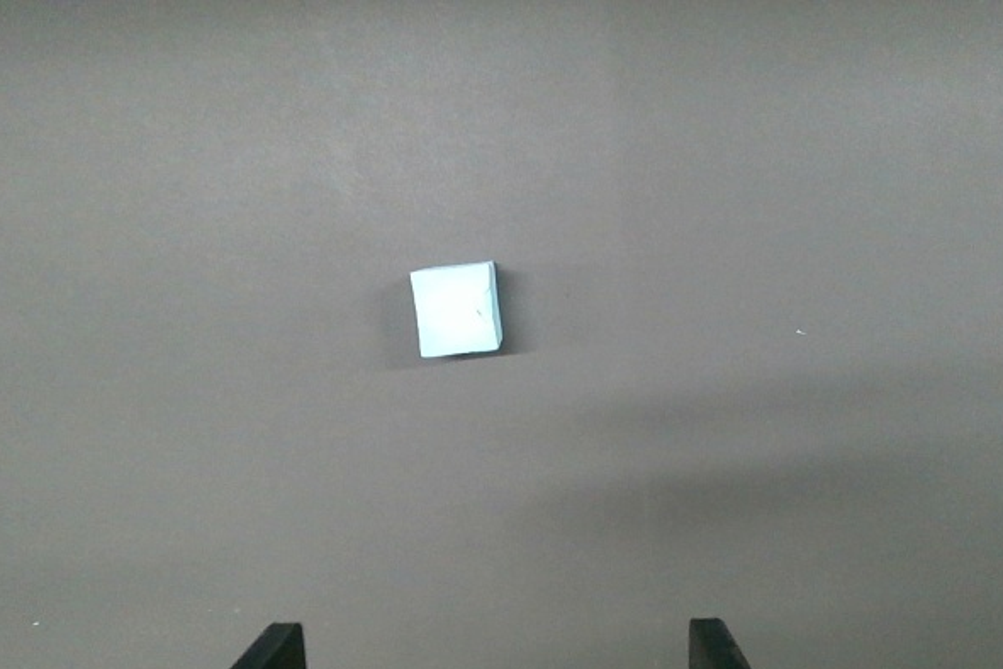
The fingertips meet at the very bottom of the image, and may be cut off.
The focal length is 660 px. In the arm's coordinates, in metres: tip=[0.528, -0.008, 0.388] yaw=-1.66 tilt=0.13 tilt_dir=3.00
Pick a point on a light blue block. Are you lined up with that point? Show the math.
Light blue block: pixel (459, 321)
Going straight down, the gripper lands at: (532, 386)
Error right in the image ≈ -0.052 m
Error up in the image ≈ 0.061 m
Image right, in the arm's axes = (cos(yaw), sin(yaw)) = (cos(-1.66), sin(-1.66)) = (-0.089, -0.996)
Image up, in the arm's axes = (-sin(yaw), cos(yaw)) = (0.996, -0.089)
Move = error right × image right + error up × image up = -0.052 × (-0.089, -0.996) + 0.061 × (0.996, -0.089) = (0.065, 0.046) m
Goal = tip + move = (0.528, -0.008) + (0.065, 0.046) = (0.593, 0.038) m
Length of the move = √(0.065² + 0.046²) = 0.080 m
Lined up (within 0.02 m)? 0.080 ≥ 0.02, so no
